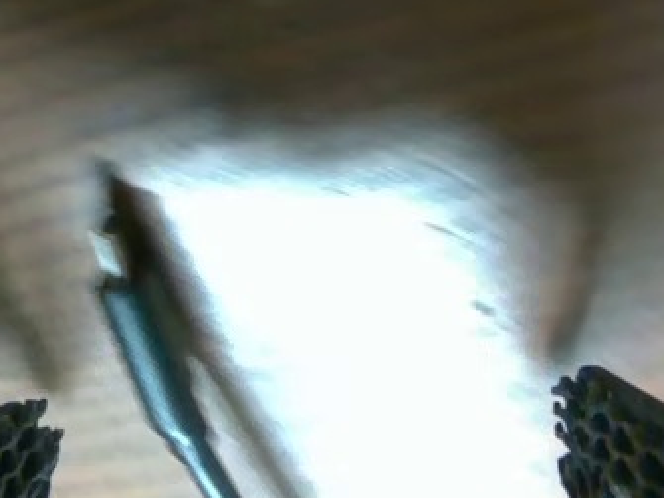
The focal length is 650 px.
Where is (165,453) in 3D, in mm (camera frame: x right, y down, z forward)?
(-29, 35, 111)

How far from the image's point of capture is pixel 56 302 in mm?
88

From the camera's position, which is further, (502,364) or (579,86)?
(502,364)

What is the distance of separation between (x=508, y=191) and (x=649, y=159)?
0.056ft

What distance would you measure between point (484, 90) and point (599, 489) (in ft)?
0.151

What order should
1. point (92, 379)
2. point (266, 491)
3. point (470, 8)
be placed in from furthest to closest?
point (266, 491), point (92, 379), point (470, 8)

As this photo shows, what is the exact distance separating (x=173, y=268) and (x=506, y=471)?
7.2cm

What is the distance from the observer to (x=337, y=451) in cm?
11.3

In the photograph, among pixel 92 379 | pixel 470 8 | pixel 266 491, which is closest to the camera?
pixel 470 8

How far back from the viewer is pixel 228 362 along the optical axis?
3.85 inches

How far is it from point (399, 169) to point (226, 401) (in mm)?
49

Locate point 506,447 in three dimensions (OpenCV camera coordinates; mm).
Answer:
(29, 34, 115)

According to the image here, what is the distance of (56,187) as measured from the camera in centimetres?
7.7

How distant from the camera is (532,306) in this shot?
9.5 cm

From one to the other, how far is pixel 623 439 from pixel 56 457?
85 mm

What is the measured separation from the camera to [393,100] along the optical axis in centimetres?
7.3

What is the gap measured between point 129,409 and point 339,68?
6.5 centimetres

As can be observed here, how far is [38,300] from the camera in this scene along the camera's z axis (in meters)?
0.087

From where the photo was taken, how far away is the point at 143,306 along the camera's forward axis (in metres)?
0.083

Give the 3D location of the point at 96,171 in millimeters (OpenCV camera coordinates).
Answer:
(-29, -9, 76)

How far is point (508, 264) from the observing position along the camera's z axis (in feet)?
0.293

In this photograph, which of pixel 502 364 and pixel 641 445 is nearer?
pixel 641 445

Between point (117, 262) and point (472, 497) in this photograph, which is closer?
point (117, 262)
